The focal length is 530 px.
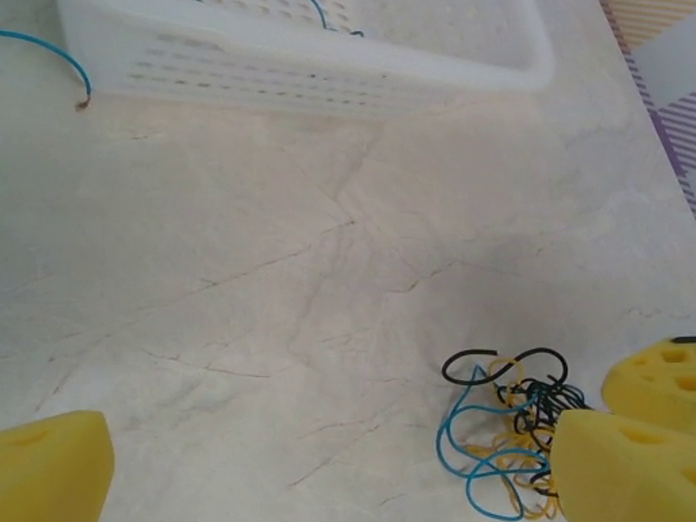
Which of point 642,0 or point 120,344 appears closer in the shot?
point 120,344

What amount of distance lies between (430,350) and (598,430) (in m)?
0.234

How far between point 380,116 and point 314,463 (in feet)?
0.696

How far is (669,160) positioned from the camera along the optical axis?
2.202 feet

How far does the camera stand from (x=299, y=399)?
0.259 metres

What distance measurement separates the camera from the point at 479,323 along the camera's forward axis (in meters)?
0.347

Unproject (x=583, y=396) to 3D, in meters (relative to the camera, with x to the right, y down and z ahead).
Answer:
(0.164, 0.095, 0.380)

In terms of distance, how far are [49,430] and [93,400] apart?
0.465 feet

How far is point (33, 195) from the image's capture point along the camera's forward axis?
21.6 centimetres

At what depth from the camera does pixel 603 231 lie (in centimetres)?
47.3

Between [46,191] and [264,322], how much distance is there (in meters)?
0.114

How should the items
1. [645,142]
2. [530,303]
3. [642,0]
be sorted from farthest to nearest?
[642,0] → [645,142] → [530,303]

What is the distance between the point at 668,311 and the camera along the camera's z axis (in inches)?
19.45

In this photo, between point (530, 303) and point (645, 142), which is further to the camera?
point (645, 142)

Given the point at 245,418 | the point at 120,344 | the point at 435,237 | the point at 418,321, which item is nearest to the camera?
the point at 120,344

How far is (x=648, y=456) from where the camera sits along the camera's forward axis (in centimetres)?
7.5

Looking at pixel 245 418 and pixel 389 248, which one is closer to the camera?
pixel 245 418

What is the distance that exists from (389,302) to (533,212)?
0.575ft

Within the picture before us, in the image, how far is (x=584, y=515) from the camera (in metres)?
0.088

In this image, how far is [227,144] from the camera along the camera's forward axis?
27.9cm

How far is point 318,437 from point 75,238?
14.4cm

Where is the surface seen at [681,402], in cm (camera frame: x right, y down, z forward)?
(12.2, 5.1, 19.9)

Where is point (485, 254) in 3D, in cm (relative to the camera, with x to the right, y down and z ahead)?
(9.5, -0.4, 37.2)
